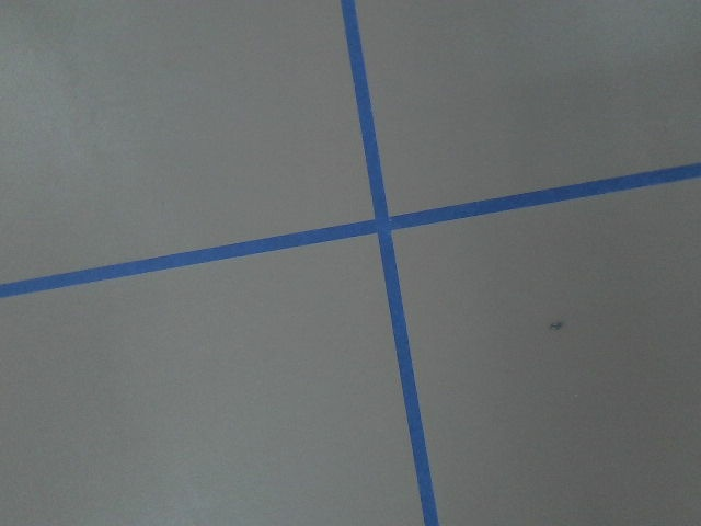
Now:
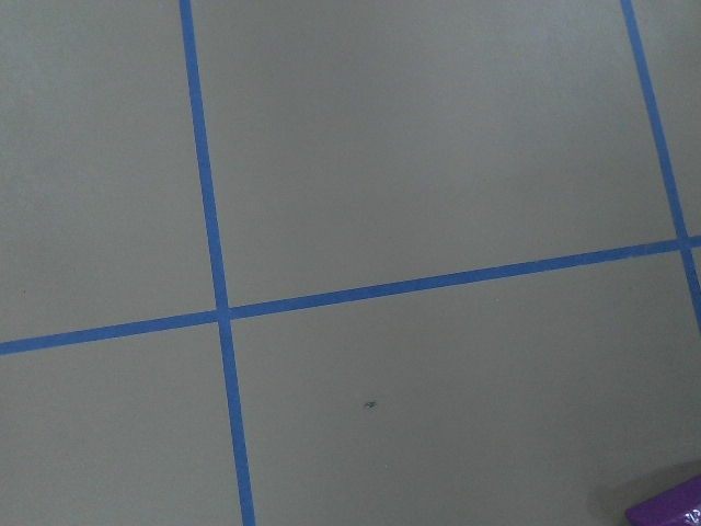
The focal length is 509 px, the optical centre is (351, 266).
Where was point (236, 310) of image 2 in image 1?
[397, 220]
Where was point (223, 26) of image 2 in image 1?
out of view
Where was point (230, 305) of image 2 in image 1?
[390, 214]
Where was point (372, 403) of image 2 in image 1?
[559, 325]
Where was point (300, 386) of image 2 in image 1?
[474, 304]
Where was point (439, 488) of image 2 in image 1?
[638, 419]
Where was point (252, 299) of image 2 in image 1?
[415, 207]
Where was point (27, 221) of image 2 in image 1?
[162, 126]
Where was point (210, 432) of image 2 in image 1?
[374, 354]
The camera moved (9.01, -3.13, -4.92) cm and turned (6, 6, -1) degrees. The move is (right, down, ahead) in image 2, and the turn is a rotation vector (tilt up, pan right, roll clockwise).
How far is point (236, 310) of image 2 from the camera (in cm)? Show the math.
Match in image 1: (397, 220)
Lens distortion: small
With the camera's turn undone = (397, 220) rotated by (-6, -6, 1) degrees = (344, 274)
Shift in x = 344 - 236 = 108 px
Pixels from centre = 344 - 351 = -7 px
Depth = (focal length * move right - pixels from centre * move ahead) / shift = (509 * 9.01 - (-7) * (-4.92)) / 108 = (4586.09 - 34.44) / 108 = 4551.65 / 108 = 42.1 cm
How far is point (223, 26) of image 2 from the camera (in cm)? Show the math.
Match in image 1: out of view, so can't triangulate
Depth by eye ~ 45.2 cm
